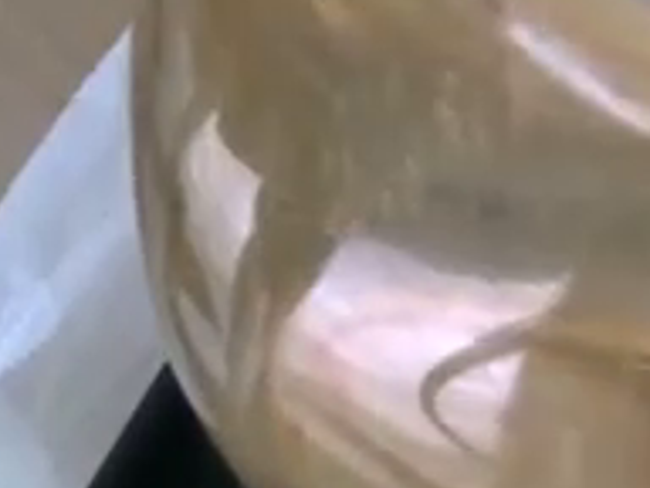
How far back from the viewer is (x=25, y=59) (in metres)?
0.612

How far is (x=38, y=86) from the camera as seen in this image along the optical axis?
597 millimetres

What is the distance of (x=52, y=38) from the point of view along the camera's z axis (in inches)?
24.12

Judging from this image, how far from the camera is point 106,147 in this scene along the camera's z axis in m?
0.392

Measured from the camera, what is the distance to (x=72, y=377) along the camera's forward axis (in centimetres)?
42.9
